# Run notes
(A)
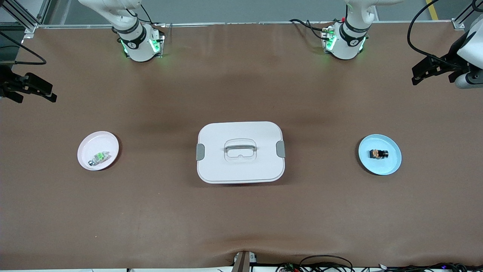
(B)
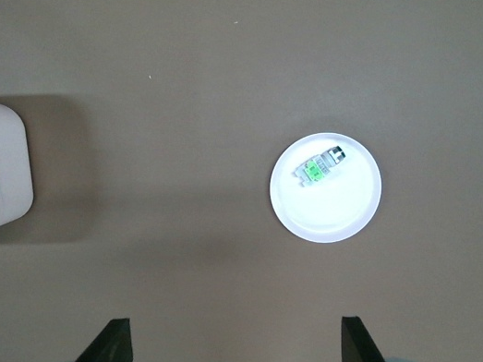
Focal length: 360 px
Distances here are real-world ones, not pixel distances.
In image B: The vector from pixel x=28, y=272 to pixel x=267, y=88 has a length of 54.2 cm.
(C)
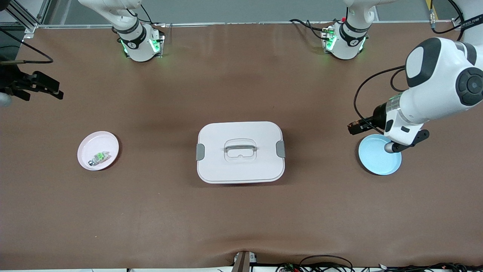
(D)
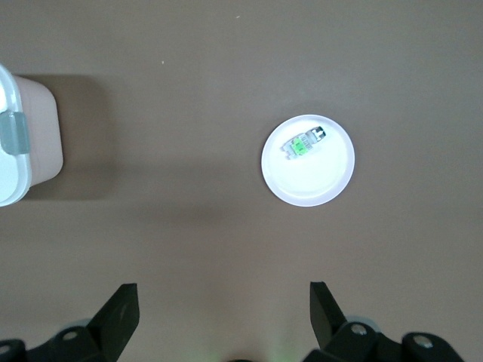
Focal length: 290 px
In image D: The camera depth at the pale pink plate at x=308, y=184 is 60.2 cm.
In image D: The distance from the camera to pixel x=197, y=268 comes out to 64.9 cm.
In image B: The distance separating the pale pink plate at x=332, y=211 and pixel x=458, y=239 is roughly 22.6 cm.
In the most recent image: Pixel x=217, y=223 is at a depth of 62.8 cm.
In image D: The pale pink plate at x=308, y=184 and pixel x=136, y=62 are 42.1 cm apart.
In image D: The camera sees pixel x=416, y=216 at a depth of 61.0 cm.
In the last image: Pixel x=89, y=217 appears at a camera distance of 63.4 cm.
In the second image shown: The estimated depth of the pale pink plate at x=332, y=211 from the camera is 60.2 cm.
